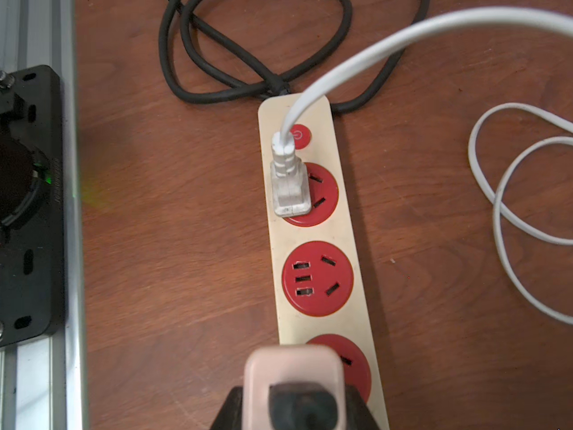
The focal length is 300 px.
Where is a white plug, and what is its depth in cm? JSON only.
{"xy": [290, 187], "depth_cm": 14.8}
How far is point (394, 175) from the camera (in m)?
0.195
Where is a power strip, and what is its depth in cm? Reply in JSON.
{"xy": [323, 313], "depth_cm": 14.8}
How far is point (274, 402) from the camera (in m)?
0.068
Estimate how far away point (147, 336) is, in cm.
17.9
